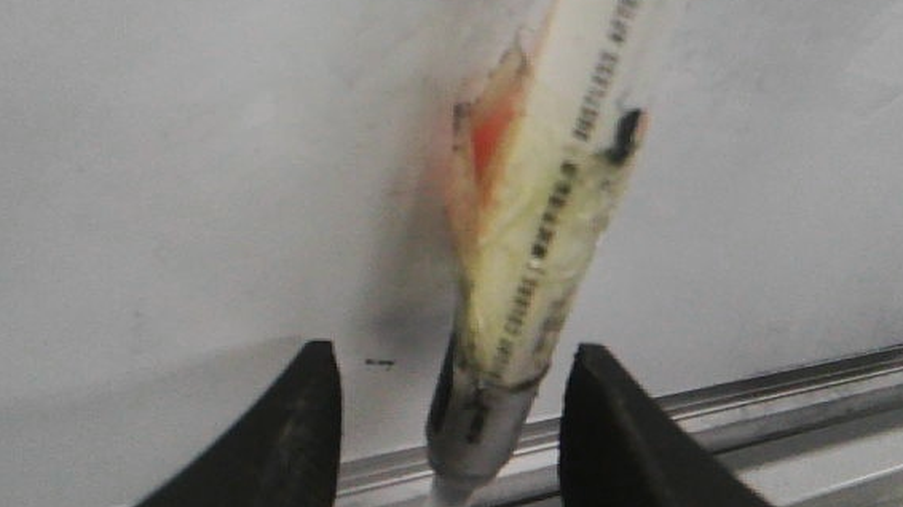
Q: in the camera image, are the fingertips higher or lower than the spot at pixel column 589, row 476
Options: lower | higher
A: higher
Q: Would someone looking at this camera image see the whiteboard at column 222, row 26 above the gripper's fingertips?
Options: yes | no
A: yes
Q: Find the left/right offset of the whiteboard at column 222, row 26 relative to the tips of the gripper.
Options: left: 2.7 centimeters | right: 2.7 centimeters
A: left: 2.7 centimeters
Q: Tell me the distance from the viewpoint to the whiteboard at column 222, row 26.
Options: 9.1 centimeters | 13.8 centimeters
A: 9.1 centimeters
